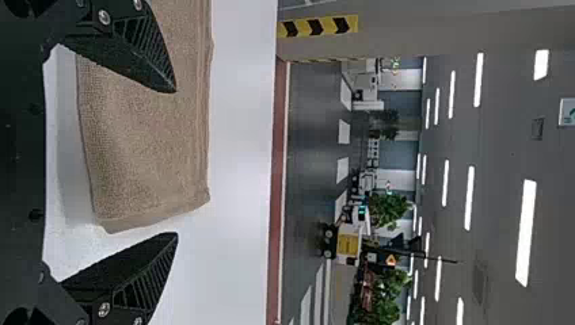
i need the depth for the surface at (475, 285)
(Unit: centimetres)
504.7 centimetres, roughly.
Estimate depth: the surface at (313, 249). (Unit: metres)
It's roughly 4.921 metres from the lens.
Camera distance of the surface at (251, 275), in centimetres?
Roughly 56.6 centimetres.
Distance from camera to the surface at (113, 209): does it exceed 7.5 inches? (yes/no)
yes
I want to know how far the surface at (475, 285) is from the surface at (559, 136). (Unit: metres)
~3.227 metres
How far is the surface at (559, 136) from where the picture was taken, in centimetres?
Somewhere near 294.3 centimetres.
